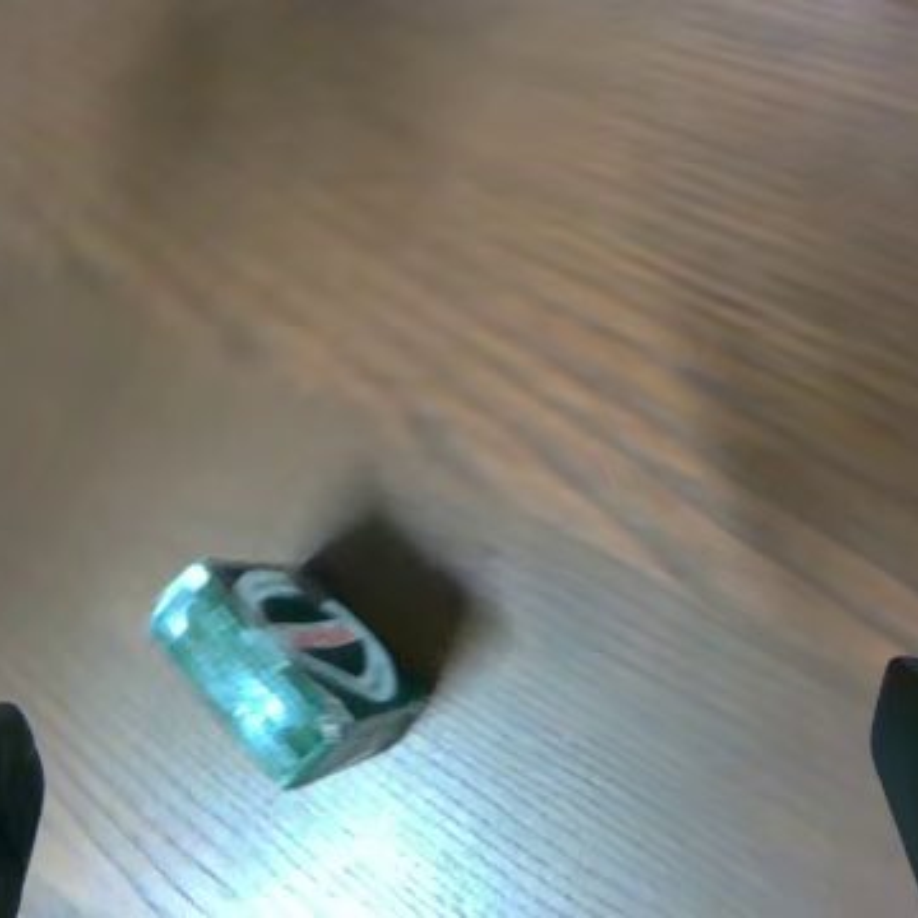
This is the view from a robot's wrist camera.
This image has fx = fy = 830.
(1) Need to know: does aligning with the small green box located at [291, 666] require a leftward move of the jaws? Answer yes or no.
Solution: Yes
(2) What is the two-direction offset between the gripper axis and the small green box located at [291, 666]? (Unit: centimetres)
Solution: 3.5 centimetres to the left / 6.4 centimetres down
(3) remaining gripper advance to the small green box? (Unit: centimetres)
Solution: 9.6 centimetres
